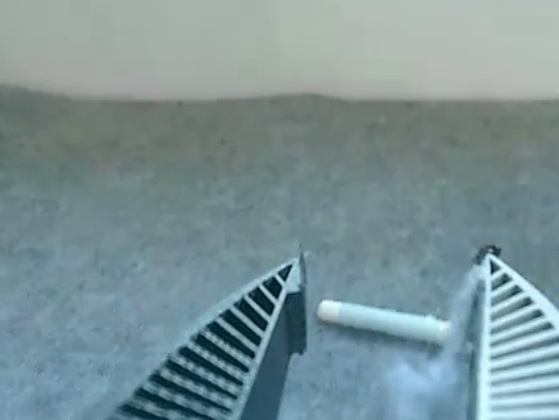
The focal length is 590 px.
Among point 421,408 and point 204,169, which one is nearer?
point 421,408

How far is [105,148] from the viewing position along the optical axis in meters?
0.516

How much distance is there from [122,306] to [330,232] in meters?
0.139

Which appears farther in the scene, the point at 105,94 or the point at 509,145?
the point at 105,94

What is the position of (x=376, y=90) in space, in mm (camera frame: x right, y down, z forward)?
(88, -108, 528)

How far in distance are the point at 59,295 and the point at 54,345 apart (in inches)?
1.57

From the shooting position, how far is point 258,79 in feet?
1.802

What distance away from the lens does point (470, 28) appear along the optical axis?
474 mm

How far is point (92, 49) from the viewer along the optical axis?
0.570 meters

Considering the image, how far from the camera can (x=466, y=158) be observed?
44.0 cm

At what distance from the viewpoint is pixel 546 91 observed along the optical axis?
49.4 cm

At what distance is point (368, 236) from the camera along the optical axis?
15.44 inches

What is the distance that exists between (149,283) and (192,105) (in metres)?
0.219

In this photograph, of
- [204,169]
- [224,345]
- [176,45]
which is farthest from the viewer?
[176,45]

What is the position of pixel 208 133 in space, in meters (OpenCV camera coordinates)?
(-0.061, -0.065, 0.511)

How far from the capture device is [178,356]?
10.2cm

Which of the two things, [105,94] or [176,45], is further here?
[105,94]

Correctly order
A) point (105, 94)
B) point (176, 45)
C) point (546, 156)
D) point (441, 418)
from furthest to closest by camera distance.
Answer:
point (105, 94)
point (176, 45)
point (546, 156)
point (441, 418)

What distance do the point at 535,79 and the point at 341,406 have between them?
1.106 ft

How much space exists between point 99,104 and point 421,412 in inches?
16.66

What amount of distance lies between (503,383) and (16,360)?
1.068 feet

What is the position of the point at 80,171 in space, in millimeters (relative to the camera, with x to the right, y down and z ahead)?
(-160, -31, 493)

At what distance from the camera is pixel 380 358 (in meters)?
0.320
